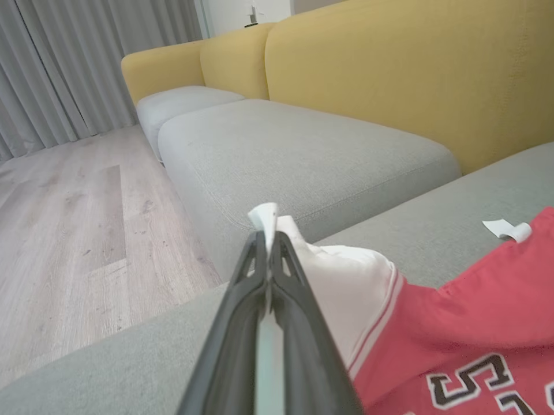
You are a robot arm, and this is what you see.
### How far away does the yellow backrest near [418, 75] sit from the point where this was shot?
Somewhere near 71.9 cm.

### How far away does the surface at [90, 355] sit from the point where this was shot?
Somewhere near 27.5 cm.

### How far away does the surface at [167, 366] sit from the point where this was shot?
Somewhere near 23.9 cm.

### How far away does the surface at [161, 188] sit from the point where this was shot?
Somewhere near 151.7 cm.

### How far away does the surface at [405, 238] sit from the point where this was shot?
Somewhere near 34.1 cm.

